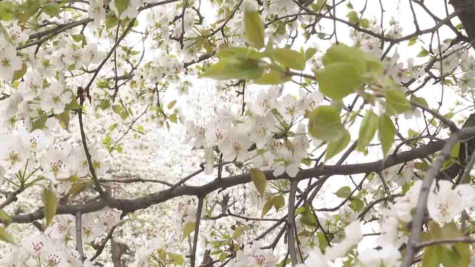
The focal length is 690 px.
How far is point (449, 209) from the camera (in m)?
0.448
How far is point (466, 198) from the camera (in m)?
0.445
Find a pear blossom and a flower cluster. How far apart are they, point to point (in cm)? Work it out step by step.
Pear blossom: pixel (56, 164), depth ≈ 60.2 cm
Flower cluster: pixel (259, 132), depth ≈ 59.1 cm
Difference across the image ≈ 18.0 cm
Depth difference = 60.2 - 59.1 = 1.1 cm
Total distance = √(difference across the image² + depth difference²) = √(18.0² + 1.1²) = 18.0 cm
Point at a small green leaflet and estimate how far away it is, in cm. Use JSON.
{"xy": [367, 130], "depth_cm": 44.6}
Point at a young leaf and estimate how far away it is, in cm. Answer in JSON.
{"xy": [234, 69], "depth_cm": 45.8}
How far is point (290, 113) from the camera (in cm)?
58.9
